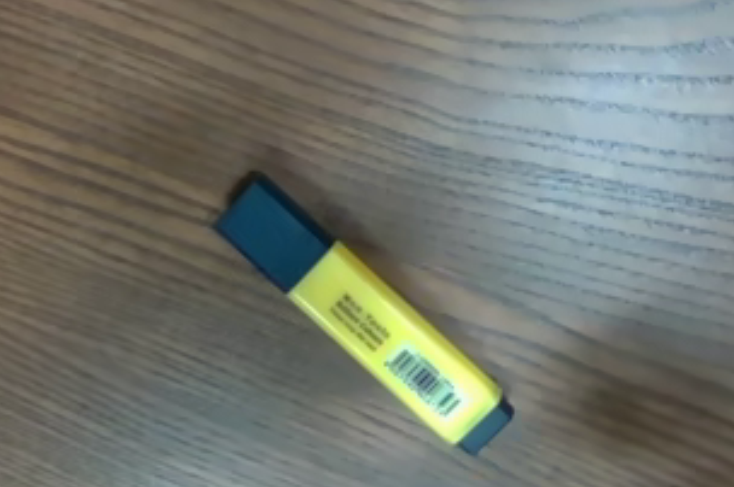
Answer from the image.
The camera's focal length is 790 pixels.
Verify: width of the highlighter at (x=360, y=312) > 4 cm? no
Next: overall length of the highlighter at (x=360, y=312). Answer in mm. 115
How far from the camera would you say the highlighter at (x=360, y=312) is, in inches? 9.9
